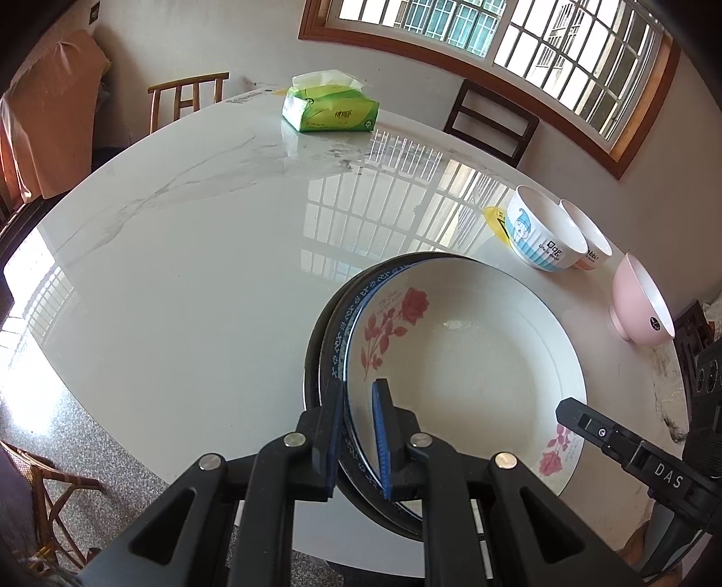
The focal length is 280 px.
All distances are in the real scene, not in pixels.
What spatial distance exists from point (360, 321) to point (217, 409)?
9.7 centimetres

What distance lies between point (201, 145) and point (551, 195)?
703 mm

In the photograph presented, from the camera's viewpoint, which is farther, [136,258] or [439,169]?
[439,169]

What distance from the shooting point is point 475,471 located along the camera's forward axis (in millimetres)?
63

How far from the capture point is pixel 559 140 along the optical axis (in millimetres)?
744

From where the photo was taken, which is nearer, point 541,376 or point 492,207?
point 541,376

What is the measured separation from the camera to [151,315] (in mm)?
157

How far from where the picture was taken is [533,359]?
16.5 cm

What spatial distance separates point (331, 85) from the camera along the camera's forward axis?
1.068ft

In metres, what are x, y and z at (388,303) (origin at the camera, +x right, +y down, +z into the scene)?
(0.018, -0.005, 0.154)

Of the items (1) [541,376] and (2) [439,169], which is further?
(2) [439,169]

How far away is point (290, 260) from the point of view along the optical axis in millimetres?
208

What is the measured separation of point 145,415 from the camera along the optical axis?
122mm

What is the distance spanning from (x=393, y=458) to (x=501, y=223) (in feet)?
1.155

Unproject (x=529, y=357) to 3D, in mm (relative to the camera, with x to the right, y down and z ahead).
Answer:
(123, 32, 167)

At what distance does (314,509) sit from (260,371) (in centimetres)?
8.7

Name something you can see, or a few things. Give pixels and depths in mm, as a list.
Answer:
- white marble table [203,235]: 204 mm
- green tissue pack [330,106]: 327 mm
- blue-patterned plate [345,316]: 140 mm

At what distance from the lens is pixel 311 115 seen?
32.6 centimetres
